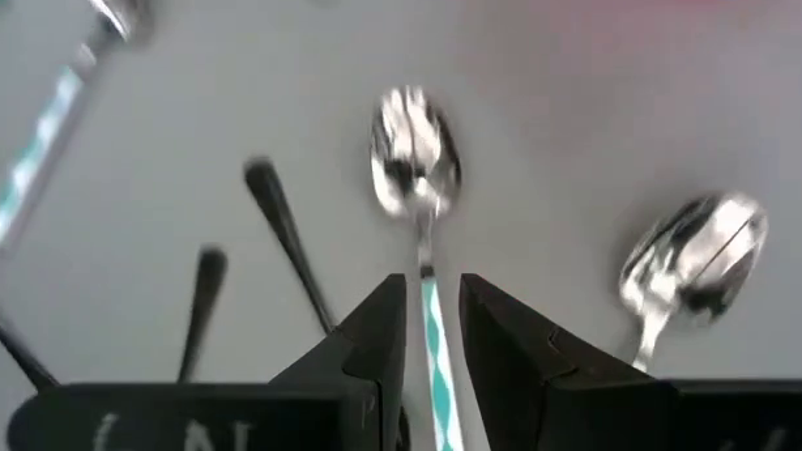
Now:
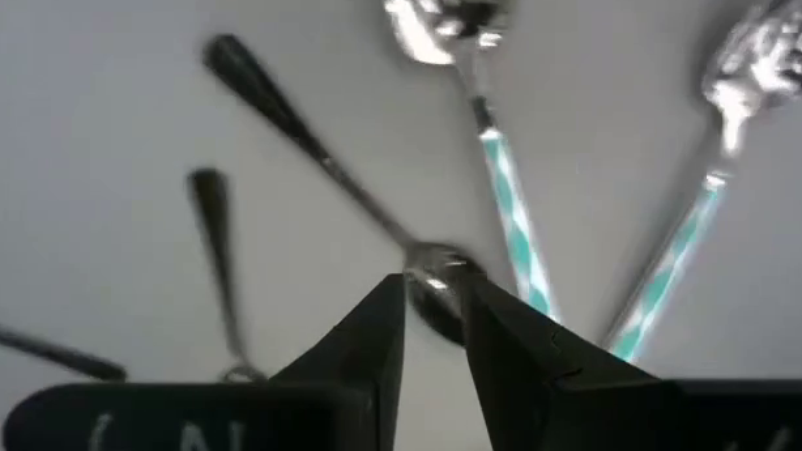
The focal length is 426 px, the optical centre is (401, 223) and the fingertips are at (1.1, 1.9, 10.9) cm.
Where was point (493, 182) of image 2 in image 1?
[426, 325]
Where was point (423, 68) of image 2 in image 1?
[391, 218]
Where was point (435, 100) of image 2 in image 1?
[394, 244]
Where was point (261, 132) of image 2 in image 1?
[263, 235]
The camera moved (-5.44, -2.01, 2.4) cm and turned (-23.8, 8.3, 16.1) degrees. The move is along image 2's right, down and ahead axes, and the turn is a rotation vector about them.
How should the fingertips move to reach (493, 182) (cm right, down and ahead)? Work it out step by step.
Same point in image 1: (426, 325)
Lens distortion: small
With the camera's turn undone = (426, 325) rotated by (23.8, -8.3, -16.1) degrees = (366, 145)
Disparity in x = 366 - 493 = -127 px
Pixels from centre = 366 - 401 = -35 px
Depth = (focal length * move right - pixels from centre * move ahead) / disparity = (426 * (-5.44) - (-35) * 2.4) / (-127) = (-2317.44 - (-84)) / (-127) = -2233.44 / (-127) = 17.6 cm
Right of the camera = (x - centre x) * depth / focal length = (493 - 401) * 17.6 / 426 = 3.8 cm
Down from the camera = (y - centre y) * depth / focal length = (182 - 223) * 17.6 / 426 = -1.7 cm
From the fingertips = (right, down, depth) - fingertips = (3.8, -1.7, 17.6) - (1.1, 1.9, 10.9) = (2.7, -3.6, 6.7) cm
Would closing now pinch that exact spot? no
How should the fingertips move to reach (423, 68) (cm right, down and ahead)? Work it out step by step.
Same point in image 1: (391, 218)
Lens distortion: small
With the camera's turn undone = (391, 218) rotated by (23.8, -8.3, -16.1) degrees = (296, 43)
Disparity in x = 296 - 423 = -127 px
Pixels from centre = 296 - 401 = -105 px
Depth = (focal length * move right - pixels from centre * move ahead) / disparity = (426 * (-5.44) - (-105) * 2.4) / (-127) = (-2317.44 - (-252)) / (-127) = -2065.44 / (-127) = 16.3 cm
Right of the camera = (x - centre x) * depth / focal length = (423 - 401) * 16.3 / 426 = 0.8 cm
Down from the camera = (y - centre y) * depth / focal length = (68 - 223) * 16.3 / 426 = -5.9 cm
From the fingertips = (right, down, depth) - fingertips = (0.8, -5.9, 16.3) - (1.1, 1.9, 10.9) = (-0.3, -7.8, 5.4) cm
Would closing now pinch that exact spot? no
